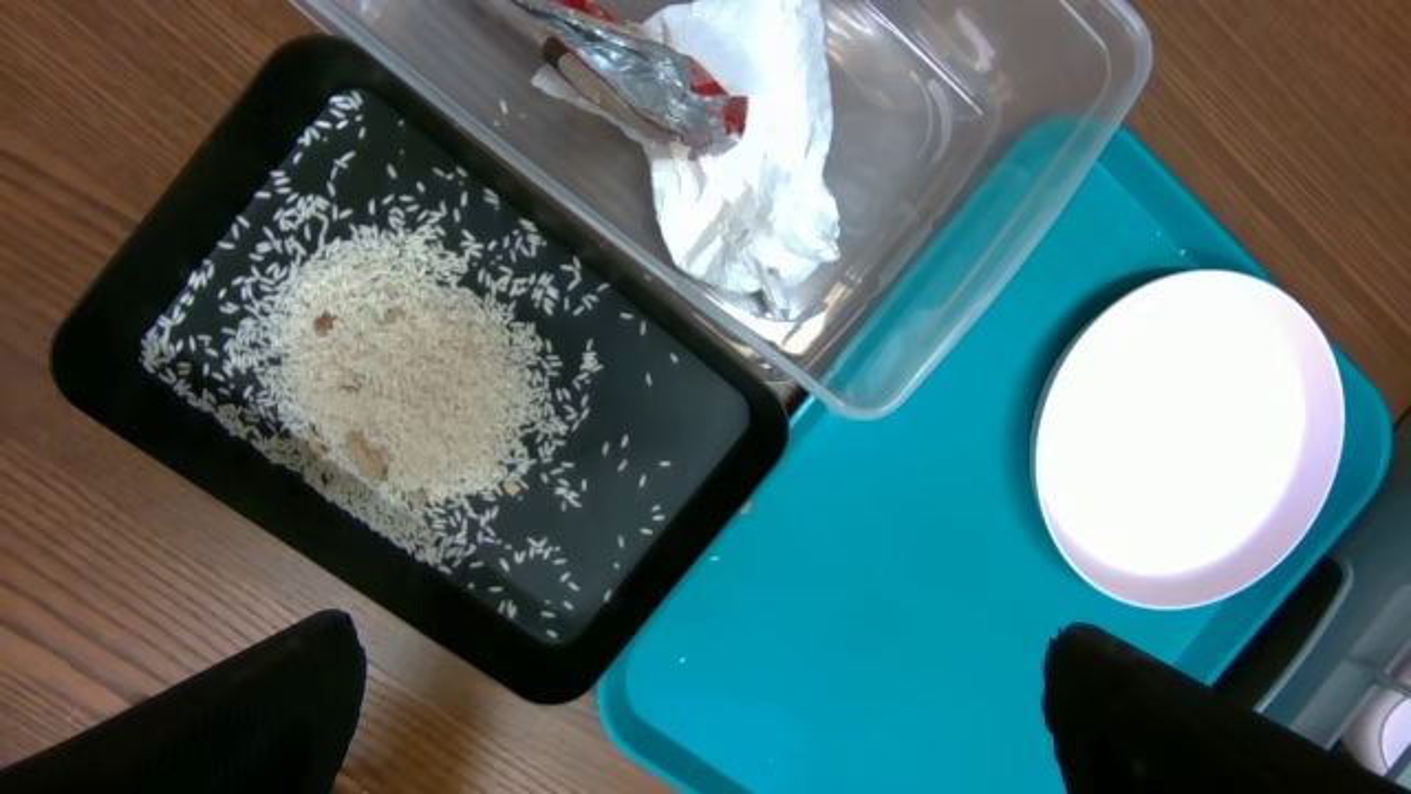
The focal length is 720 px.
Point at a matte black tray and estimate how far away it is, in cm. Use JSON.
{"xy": [545, 658], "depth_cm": 37.1}
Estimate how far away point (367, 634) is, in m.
0.361
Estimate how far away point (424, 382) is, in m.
0.342
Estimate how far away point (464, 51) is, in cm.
32.2
